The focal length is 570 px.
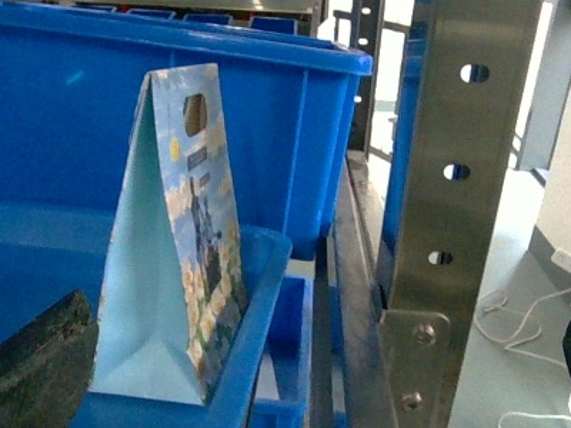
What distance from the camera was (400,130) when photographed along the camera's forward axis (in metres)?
0.320

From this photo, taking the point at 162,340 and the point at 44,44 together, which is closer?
the point at 162,340

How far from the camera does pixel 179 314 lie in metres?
0.263

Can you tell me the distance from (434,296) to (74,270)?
249 millimetres

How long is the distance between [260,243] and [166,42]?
161 mm

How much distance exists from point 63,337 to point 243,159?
0.356 metres

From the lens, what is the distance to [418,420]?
0.355 m

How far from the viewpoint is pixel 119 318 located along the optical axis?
0.863 ft

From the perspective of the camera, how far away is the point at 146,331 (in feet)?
0.891

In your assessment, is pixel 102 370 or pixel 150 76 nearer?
pixel 150 76

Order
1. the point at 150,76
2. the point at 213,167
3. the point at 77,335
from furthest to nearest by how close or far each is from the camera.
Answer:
the point at 213,167 > the point at 150,76 > the point at 77,335

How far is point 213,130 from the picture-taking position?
0.324 m

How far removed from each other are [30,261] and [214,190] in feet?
0.582

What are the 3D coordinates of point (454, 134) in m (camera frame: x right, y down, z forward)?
(0.082, -0.039, 0.276)

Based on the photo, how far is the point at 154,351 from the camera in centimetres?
27.2

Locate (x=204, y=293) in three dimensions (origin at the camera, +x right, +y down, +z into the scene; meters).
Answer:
(-0.040, 0.040, 0.293)

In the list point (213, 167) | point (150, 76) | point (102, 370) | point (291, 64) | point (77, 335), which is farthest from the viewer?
point (291, 64)

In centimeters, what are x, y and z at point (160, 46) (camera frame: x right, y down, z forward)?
(-8.9, -12.1, 40.6)

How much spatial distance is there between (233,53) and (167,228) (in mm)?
189

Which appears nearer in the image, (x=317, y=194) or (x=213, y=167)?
(x=213, y=167)

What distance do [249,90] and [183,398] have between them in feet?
0.762

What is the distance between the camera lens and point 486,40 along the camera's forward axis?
0.255 meters

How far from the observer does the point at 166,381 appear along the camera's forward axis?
10.67 inches
